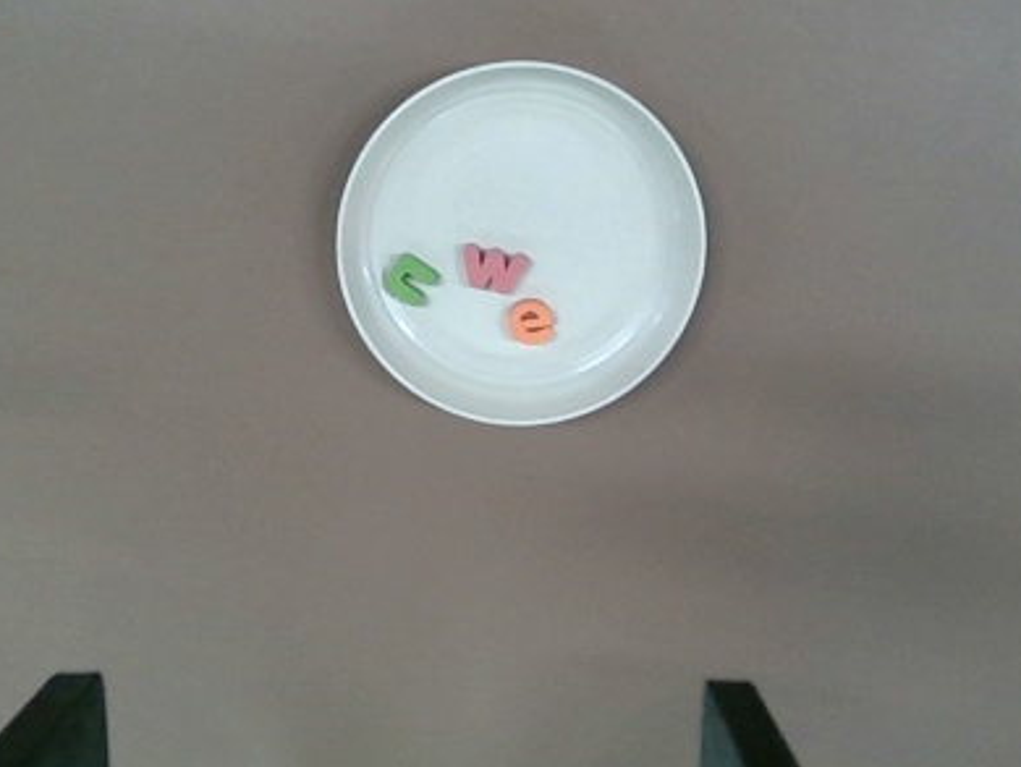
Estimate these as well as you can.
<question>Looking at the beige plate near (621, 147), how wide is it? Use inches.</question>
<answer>Approximately 7.8 in.</answer>
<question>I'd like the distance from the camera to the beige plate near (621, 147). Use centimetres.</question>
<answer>Approximately 53.9 cm.</answer>
